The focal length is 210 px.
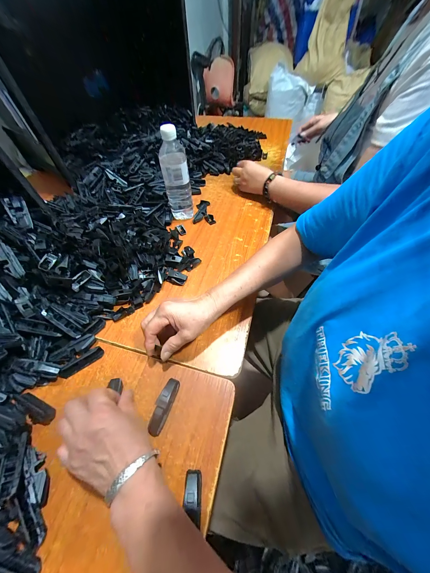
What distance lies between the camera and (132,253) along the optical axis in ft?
1.54

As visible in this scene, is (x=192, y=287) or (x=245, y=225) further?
(x=245, y=225)

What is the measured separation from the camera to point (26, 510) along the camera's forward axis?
258 mm

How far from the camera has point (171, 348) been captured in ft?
1.07

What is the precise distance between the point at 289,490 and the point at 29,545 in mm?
344

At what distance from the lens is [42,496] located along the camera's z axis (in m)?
0.26

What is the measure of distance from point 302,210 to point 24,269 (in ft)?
2.13

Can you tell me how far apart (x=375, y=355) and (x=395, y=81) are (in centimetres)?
51.0

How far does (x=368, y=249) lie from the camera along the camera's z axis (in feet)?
0.75

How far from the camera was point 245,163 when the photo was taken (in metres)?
0.61

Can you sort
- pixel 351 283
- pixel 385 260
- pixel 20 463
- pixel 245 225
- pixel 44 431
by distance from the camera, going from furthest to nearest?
1. pixel 245 225
2. pixel 44 431
3. pixel 20 463
4. pixel 351 283
5. pixel 385 260

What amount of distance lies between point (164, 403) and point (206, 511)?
0.13 meters

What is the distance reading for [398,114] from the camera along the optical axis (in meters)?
0.36

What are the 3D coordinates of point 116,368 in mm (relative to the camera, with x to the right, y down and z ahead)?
(-171, 142, 358)

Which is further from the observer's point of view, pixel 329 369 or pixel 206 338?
pixel 206 338

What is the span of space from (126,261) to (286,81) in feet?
8.77

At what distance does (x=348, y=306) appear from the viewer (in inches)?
8.94

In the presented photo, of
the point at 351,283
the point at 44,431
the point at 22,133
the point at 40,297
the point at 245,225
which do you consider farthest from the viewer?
the point at 22,133

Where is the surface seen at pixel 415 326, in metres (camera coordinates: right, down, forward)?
(0.164, 0.033, 0.169)

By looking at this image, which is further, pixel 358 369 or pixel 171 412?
pixel 171 412

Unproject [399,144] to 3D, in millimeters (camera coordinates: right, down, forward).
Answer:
(185, -142, 206)

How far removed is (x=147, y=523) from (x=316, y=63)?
298.2cm

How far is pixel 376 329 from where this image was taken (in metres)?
0.20
